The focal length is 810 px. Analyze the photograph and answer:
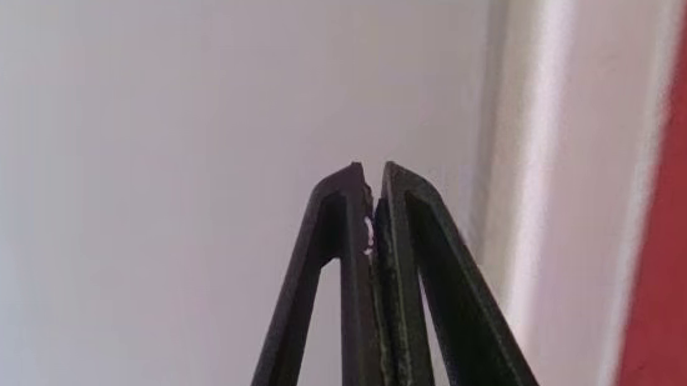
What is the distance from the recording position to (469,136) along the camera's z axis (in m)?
0.651

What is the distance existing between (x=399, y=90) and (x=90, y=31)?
0.230 meters

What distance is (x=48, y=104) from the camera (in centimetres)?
56.3

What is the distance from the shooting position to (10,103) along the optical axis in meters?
0.557

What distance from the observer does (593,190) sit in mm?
653

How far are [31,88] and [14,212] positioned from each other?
0.095 m

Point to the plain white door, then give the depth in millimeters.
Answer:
(100, 76), 566 millimeters

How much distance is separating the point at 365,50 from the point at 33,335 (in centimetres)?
33.8

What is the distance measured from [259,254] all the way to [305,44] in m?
0.169

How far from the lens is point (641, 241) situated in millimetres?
673

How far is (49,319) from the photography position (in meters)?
0.619

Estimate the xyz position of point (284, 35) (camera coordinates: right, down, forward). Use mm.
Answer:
(-44, -113, 589)

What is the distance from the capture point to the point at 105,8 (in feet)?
1.810

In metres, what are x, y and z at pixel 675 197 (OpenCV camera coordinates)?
(0.249, 0.004, 0.625)

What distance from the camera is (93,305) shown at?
62.3 centimetres
